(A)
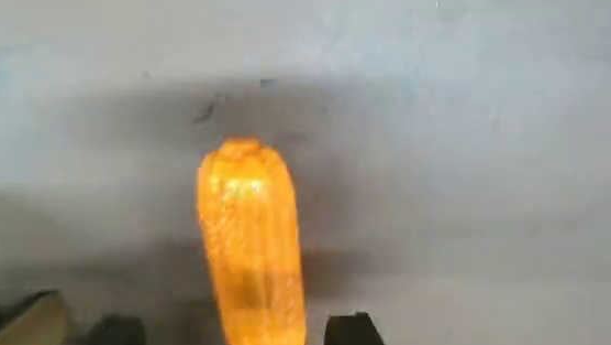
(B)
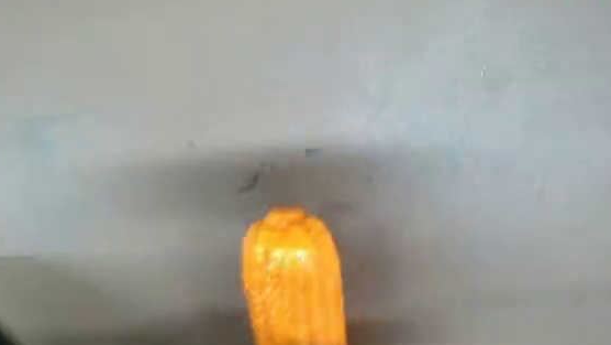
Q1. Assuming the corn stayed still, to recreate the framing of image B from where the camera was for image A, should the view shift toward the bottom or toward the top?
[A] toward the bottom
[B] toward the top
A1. [B] toward the top

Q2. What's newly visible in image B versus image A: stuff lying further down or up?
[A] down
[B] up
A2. [B] up

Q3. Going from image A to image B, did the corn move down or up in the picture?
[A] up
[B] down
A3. [B] down

